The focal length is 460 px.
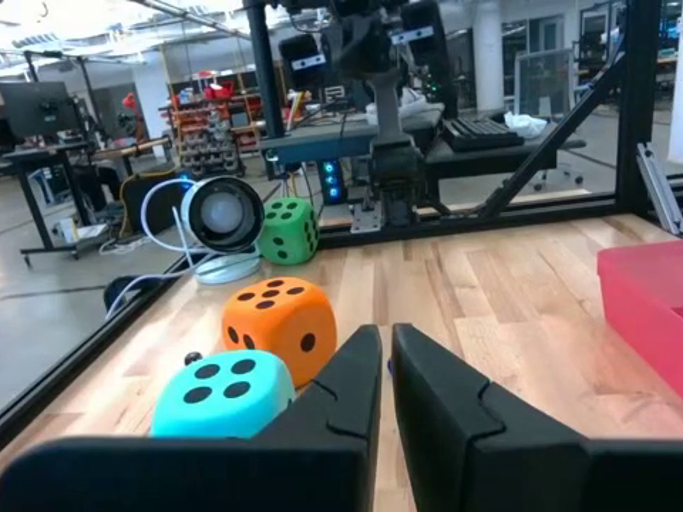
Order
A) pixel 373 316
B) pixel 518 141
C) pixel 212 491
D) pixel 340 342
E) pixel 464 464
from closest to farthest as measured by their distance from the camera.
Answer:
pixel 212 491 < pixel 464 464 < pixel 340 342 < pixel 373 316 < pixel 518 141

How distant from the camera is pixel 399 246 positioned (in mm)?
729

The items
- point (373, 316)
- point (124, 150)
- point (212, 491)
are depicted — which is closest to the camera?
point (212, 491)

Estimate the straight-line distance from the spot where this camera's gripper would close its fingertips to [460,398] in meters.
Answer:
0.04

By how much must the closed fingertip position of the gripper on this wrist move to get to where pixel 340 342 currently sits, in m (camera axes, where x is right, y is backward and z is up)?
(-0.011, -0.368, -0.069)

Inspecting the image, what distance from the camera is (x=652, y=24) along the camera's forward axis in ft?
2.06

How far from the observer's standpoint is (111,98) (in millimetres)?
4715

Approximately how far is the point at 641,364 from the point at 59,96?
4.32 m

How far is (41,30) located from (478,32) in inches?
162.53

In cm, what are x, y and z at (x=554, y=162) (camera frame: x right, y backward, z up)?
(35.2, -75.9, 15.4)

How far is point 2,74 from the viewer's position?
469.7 centimetres

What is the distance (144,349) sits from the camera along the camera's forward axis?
1.738 ft

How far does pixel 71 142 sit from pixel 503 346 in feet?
13.69

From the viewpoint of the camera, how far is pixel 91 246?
13.617 feet

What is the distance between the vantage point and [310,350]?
41.0cm

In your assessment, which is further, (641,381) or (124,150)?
(124,150)

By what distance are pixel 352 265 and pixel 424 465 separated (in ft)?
2.00

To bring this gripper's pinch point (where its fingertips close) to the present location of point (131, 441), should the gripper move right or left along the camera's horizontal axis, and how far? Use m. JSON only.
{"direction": "left", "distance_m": 0.027}

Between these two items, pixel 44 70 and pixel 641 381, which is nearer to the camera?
pixel 641 381

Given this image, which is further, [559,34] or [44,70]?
[44,70]

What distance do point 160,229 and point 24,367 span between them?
5.176ft

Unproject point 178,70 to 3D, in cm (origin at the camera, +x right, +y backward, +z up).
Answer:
(-164.5, -465.7, 187.4)

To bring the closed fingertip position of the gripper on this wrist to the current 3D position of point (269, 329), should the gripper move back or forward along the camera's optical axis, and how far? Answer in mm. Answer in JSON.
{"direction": "forward", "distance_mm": 272}

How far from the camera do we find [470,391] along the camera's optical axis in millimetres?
71

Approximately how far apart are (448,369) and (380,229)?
67.9 cm

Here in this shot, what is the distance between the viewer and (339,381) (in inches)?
2.92

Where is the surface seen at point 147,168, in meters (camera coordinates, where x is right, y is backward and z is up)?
(-2.011, -4.776, 0.905)
